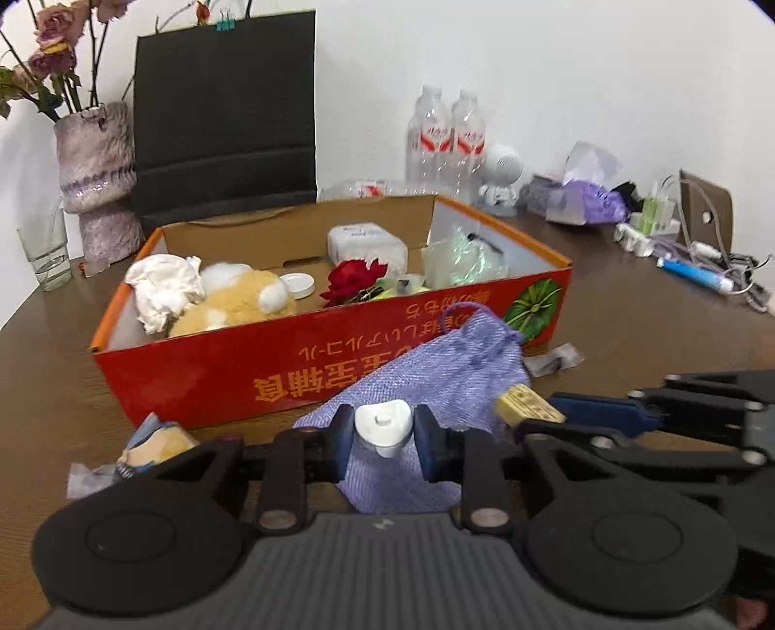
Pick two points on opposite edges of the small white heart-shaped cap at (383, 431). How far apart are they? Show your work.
Physical size ≈ 2.2 cm
Edge pixels: (383, 402), (383, 457)
Size in pixels = 457 - 402 = 55 px
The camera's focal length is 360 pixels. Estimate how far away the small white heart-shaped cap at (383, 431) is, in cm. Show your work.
Depth = focal length * physical size / size in pixels = 360 * 2.2 / 55 = 14.4 cm
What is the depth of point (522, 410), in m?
0.164
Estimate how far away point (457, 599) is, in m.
0.040
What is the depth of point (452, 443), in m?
0.102
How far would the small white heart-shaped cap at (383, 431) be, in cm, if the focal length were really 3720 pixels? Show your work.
Depth = focal length * physical size / size in pixels = 3720 * 2.2 / 55 = 148.8 cm
